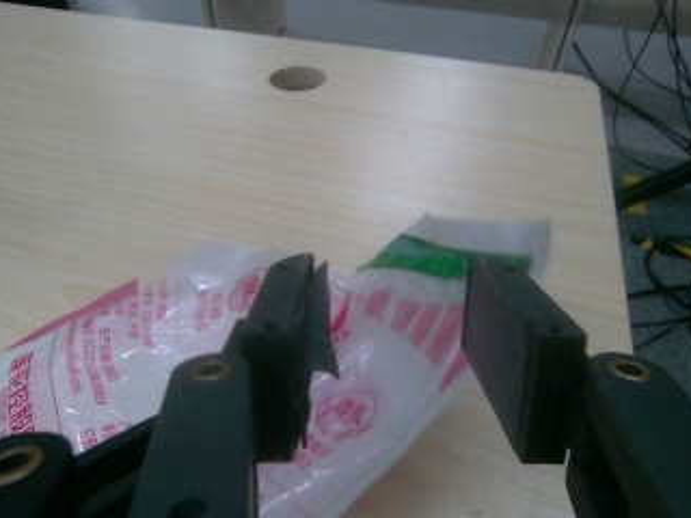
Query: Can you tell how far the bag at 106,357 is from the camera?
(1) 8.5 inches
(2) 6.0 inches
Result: 2
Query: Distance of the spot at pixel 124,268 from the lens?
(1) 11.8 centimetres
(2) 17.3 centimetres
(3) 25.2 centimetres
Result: 3
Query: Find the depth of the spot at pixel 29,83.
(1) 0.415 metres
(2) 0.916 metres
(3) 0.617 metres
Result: 1
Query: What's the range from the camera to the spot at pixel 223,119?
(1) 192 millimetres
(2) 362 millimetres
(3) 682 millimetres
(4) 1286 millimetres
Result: 2
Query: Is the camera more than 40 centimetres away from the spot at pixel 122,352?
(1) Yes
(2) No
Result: 2
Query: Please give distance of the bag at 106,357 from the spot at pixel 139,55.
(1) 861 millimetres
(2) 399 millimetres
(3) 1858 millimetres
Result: 2
